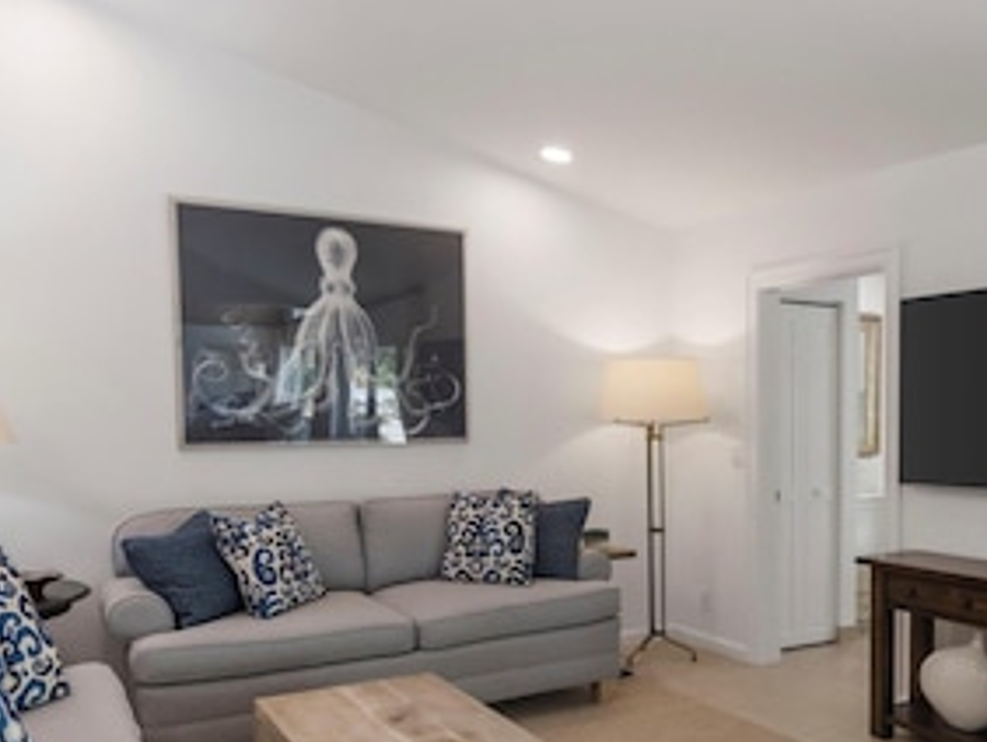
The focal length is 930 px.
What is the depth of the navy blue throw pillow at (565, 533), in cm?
427.3
